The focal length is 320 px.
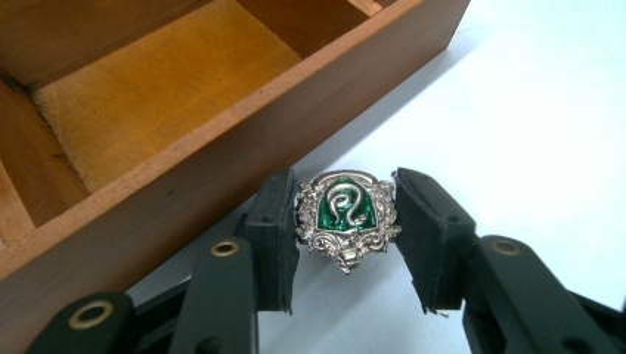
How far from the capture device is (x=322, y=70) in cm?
10.6

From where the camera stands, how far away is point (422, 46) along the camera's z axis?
0.504 feet

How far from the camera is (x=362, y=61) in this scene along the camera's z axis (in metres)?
0.121

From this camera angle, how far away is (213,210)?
12.3 centimetres

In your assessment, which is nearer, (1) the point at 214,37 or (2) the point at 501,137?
(2) the point at 501,137

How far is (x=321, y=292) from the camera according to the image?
122 millimetres

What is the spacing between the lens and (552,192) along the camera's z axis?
0.462 ft

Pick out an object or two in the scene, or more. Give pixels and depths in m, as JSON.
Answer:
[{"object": "wooden compartment box", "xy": [222, 148], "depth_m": 0.098}, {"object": "small silver badge", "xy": [347, 214], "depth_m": 0.087}]

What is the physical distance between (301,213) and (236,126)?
3.2cm

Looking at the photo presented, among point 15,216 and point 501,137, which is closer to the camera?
point 15,216

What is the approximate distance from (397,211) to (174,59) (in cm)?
14.5

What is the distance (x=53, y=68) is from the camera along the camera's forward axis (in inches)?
6.44

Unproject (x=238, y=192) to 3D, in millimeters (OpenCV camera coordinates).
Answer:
(-29, 6, 128)

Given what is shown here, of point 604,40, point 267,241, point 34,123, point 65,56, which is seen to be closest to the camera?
point 267,241

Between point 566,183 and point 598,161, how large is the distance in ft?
0.074

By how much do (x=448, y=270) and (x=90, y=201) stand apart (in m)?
0.090

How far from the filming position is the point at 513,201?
0.139 meters

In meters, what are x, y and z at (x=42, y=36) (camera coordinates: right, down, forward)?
(-0.128, -0.067, 0.151)
